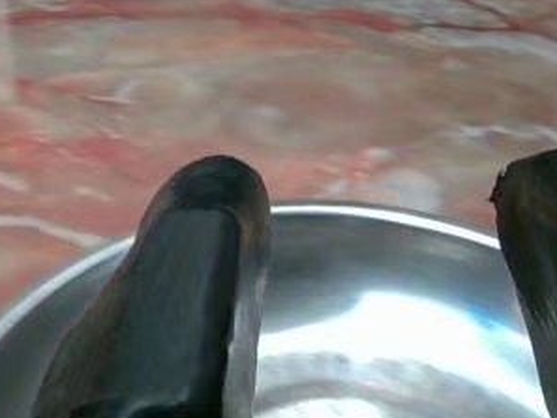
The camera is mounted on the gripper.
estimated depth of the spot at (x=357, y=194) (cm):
32
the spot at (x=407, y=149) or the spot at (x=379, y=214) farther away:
spot at (x=407, y=149)
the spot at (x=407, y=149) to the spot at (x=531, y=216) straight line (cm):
27
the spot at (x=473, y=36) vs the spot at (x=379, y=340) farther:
spot at (x=473, y=36)
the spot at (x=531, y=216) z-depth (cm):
9
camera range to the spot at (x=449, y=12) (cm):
57
